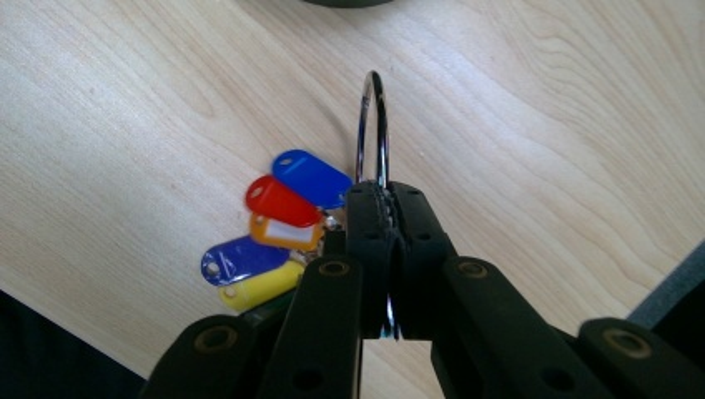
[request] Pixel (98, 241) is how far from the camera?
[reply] 7.1 inches.
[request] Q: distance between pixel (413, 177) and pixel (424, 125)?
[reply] 1.1 inches.
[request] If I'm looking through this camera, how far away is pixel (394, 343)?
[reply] 8.7 inches.
